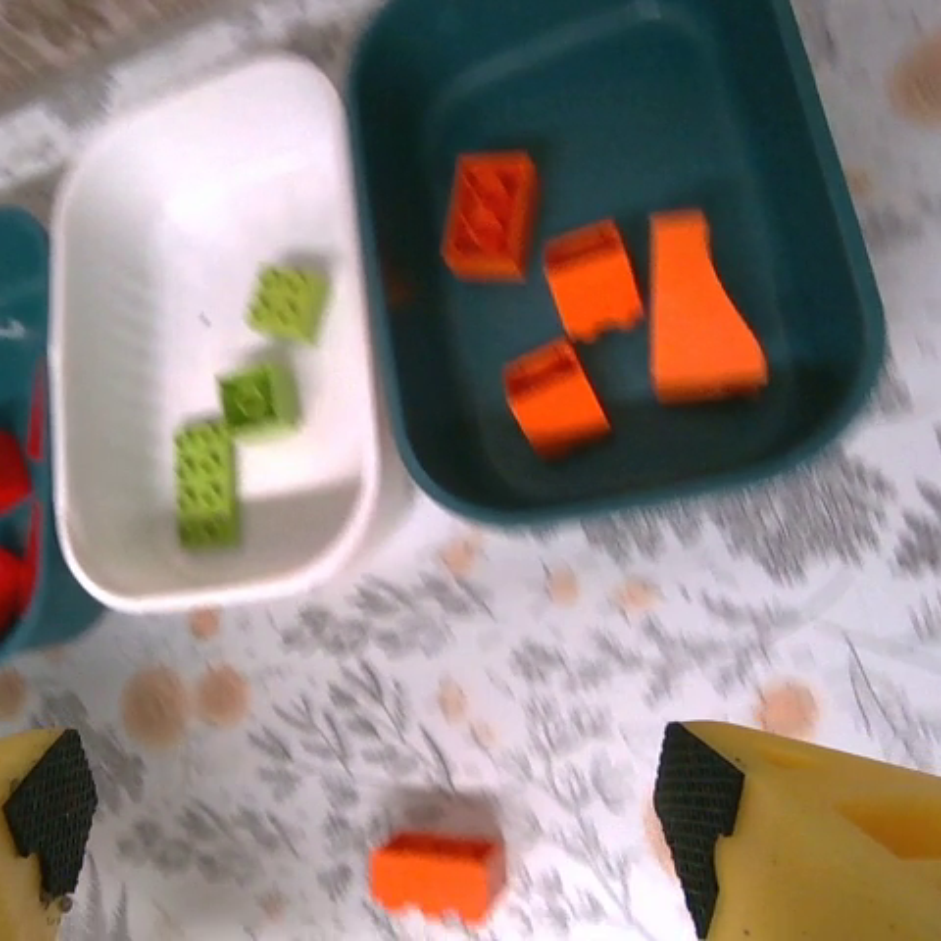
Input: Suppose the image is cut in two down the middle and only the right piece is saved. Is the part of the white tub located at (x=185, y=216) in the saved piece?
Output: No.
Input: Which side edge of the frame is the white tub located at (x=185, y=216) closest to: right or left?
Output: Left.
